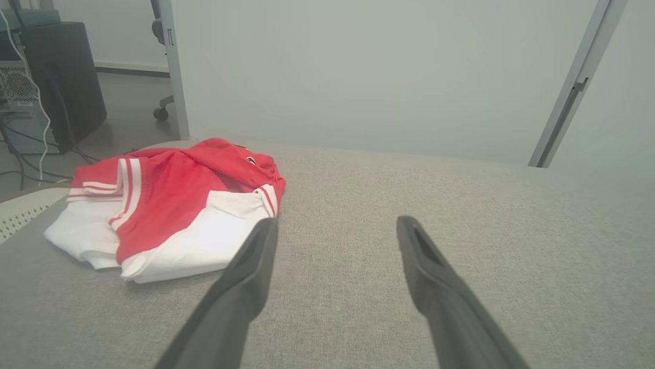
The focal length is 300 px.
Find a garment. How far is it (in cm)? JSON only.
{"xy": [164, 211], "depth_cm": 26.2}
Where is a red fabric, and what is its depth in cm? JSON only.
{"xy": [183, 173], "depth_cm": 30.0}
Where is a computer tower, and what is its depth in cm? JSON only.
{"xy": [52, 44], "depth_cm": 108.1}
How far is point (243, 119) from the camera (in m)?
0.77
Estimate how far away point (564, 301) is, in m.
0.25
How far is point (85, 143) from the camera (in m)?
1.32
